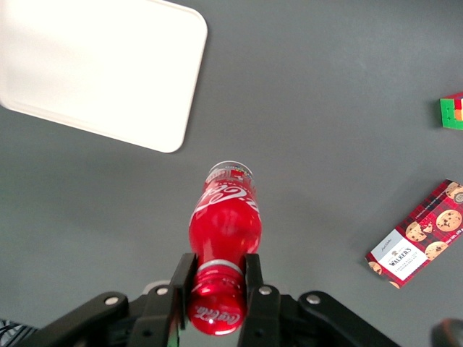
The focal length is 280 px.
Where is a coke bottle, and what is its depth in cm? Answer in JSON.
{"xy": [223, 253], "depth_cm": 15.0}
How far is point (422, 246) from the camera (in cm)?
56.4
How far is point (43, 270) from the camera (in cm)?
66.8
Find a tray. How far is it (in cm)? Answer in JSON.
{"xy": [109, 65], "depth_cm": 52.7}
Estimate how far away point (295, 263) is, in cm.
63.4
